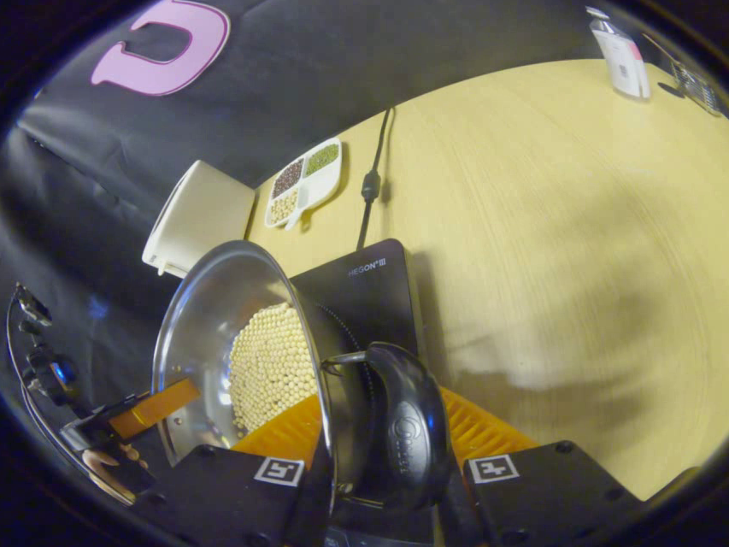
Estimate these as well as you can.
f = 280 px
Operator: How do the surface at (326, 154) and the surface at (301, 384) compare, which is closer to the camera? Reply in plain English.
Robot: Of the two, the surface at (326, 154) and the surface at (301, 384), the one nearest the camera is the surface at (301, 384).
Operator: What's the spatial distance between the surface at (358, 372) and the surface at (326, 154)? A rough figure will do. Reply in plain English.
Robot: The Euclidean distance from the surface at (358, 372) to the surface at (326, 154) measures 16 inches.
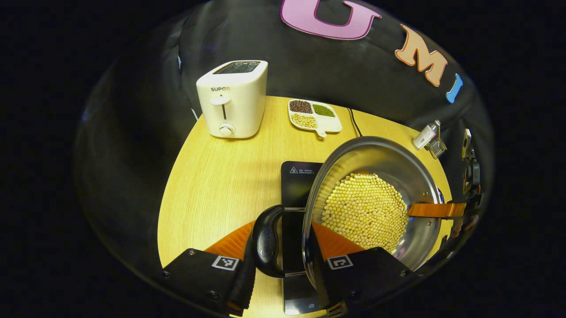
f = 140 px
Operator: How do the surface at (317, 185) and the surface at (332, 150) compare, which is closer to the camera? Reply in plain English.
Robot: Of the two, the surface at (317, 185) and the surface at (332, 150), the one nearest the camera is the surface at (317, 185).
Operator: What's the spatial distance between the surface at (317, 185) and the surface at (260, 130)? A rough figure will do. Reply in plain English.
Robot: The Euclidean distance from the surface at (317, 185) to the surface at (260, 130) measures 10 inches.
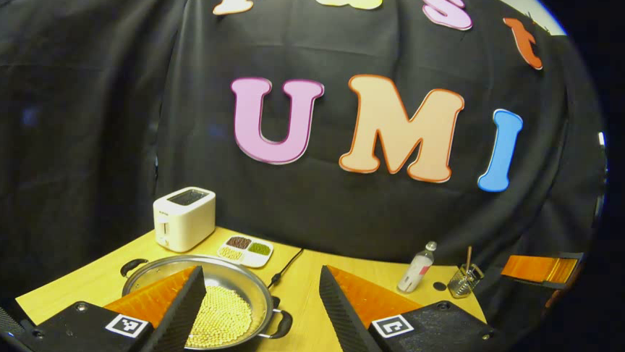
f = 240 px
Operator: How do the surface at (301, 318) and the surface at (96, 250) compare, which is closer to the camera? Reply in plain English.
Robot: Of the two, the surface at (301, 318) and the surface at (96, 250), the one nearest the camera is the surface at (301, 318).
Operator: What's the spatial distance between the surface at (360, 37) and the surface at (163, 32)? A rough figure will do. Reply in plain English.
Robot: The Euclidean distance from the surface at (360, 37) to the surface at (163, 32) measures 28 inches.
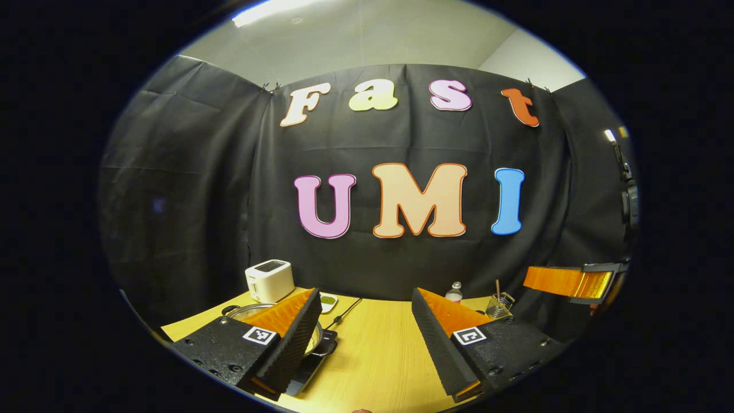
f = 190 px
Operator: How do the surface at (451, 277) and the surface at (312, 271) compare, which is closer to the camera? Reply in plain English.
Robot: Of the two, the surface at (451, 277) and the surface at (312, 271), the one nearest the camera is the surface at (451, 277).
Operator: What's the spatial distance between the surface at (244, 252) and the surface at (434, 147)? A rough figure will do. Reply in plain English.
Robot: The Euclidean distance from the surface at (244, 252) to the surface at (434, 147) measures 42 inches.
